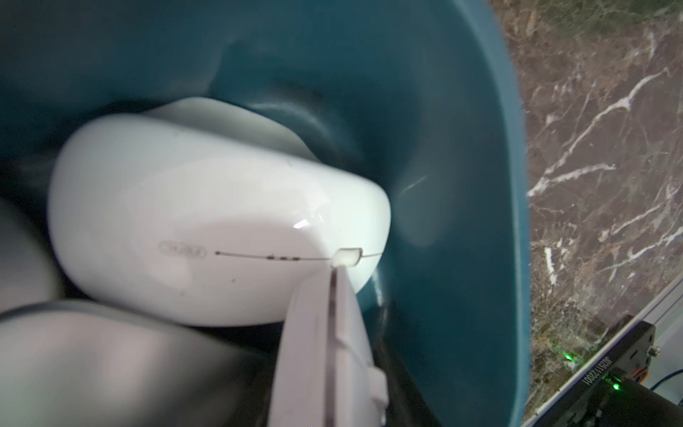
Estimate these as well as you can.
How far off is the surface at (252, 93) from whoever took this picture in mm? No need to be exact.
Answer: 87
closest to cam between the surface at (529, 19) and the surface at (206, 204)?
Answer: surface at (206, 204)
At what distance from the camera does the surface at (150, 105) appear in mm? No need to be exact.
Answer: 79
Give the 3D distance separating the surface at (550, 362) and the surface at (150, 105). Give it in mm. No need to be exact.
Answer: 341
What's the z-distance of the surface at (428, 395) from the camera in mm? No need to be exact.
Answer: 104
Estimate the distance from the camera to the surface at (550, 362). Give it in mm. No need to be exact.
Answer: 222
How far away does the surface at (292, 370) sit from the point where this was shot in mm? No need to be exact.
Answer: 58
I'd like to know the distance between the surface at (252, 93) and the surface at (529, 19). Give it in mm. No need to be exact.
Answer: 152
